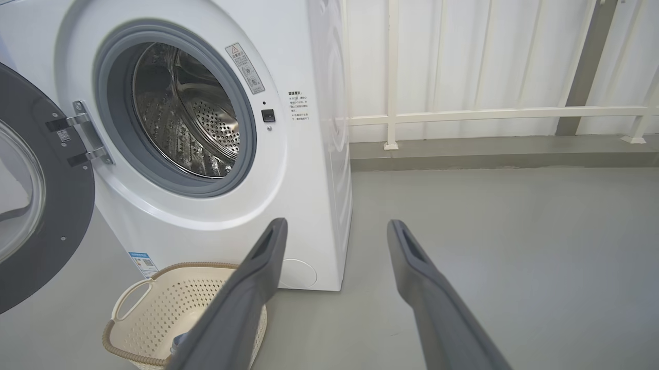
* **viewer distance to the straight rails at column 494, row 113 (centimetres):** 110.3
* **pixel column 108, row 194 distance to camera (centimetres):** 56.3
* **Euclidean distance pixel column 520, row 106 to pixel column 495, row 80 (centimetres):** 15.9
